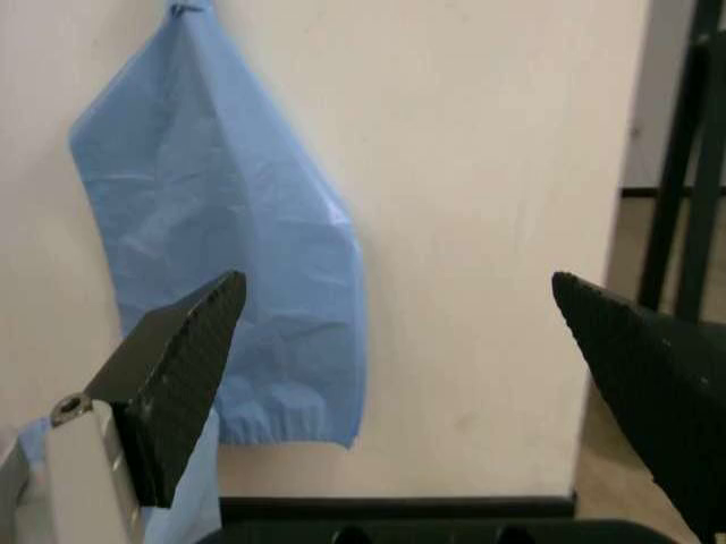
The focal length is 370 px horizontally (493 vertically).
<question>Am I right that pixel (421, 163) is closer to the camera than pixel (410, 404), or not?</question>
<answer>Yes</answer>
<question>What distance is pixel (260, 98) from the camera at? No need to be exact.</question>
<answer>41cm</answer>
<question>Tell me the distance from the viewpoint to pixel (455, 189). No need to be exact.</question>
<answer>46cm</answer>
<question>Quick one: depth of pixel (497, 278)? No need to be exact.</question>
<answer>49cm</answer>
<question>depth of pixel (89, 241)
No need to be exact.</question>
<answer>48cm</answer>
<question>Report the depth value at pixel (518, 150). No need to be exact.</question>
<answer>45cm</answer>
